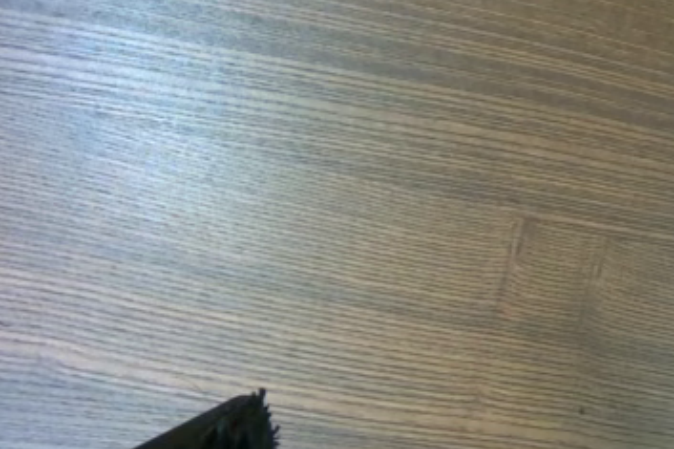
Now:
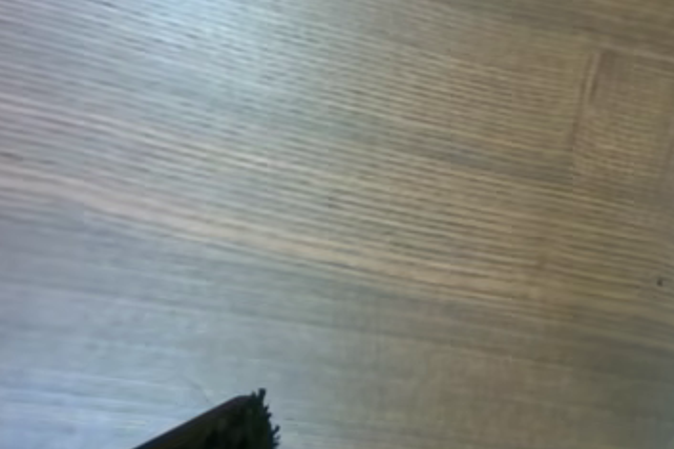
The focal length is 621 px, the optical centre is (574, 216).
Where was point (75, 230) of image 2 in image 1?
[53, 386]
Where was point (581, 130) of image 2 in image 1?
[509, 283]
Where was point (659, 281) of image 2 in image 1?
[581, 410]
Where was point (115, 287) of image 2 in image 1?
[85, 438]
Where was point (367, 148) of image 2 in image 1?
[324, 304]
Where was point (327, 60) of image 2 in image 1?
[291, 232]
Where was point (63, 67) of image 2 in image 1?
[59, 245]
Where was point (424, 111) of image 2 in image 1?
[374, 272]
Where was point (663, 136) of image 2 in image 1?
[579, 285]
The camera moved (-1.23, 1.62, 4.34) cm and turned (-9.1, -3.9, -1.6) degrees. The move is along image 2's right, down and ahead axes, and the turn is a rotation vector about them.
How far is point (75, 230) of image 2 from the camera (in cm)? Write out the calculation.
Same point in image 1: (53, 386)
Lens distortion: too large to triangulate
Depth by eye ~ 21.0 cm
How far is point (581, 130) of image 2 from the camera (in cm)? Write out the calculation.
Same point in image 1: (509, 283)
Lens distortion: small
Without the rotation = (509, 283) rotated by (9.1, 3.9, 1.6) degrees = (551, 183)
Shift in y = 183 - 130 = 53 px
Pixels from centre = 183 - 216 = -33 px
Depth = (focal length * move down - pixels from centre * move ahead) / shift = (621 * 1.62 - (-33) * 4.34) / 53 = (1006.02 - (-143.22)) / 53 = 1149.24 / 53 = 21.7 cm
